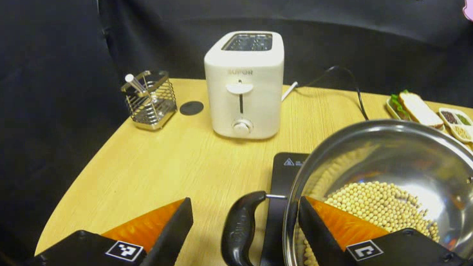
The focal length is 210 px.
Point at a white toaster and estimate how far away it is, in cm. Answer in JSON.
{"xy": [244, 58], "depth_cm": 26.5}
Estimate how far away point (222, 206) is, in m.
0.24
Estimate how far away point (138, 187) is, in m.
0.25
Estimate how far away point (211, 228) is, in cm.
21.2
